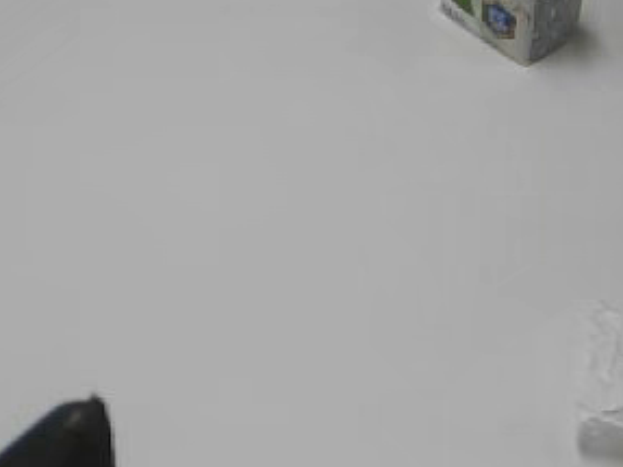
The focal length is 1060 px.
depth from camera for the surface at column 409, row 352
(A) 32.1in
(B) 8.3in
(C) 16.3in
Answer: C
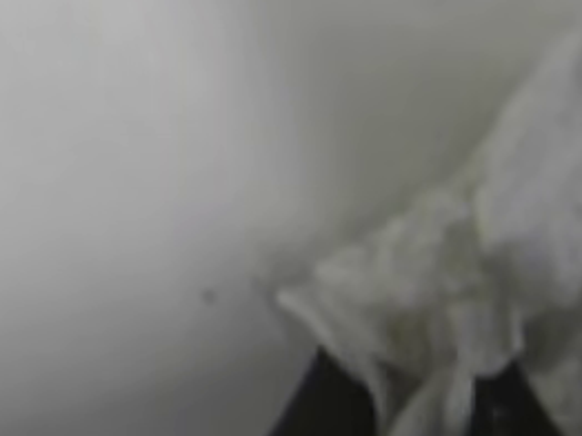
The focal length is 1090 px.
depth from camera for the surface at column 12, row 223
(A) 2.5in
(B) 4.1in
(C) 6.6in
(D) 1.6in
Answer: B
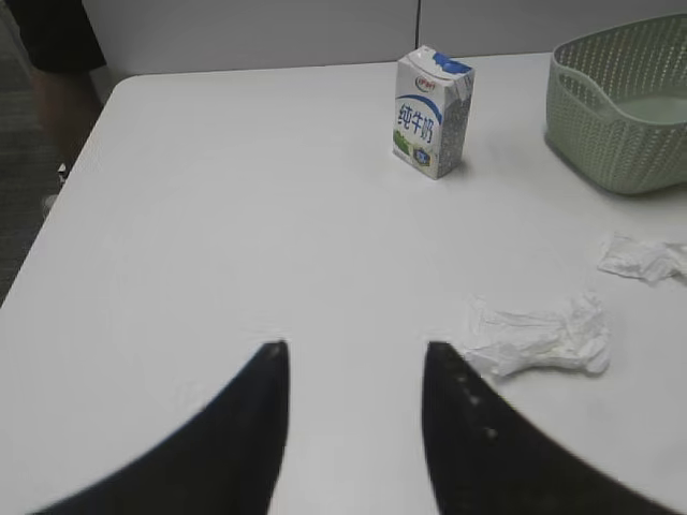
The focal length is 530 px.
depth from camera for the surface at column 215, row 82
(A) 6.0in
(B) 12.6in
(C) 55.3in
(D) 26.4in
Answer: D
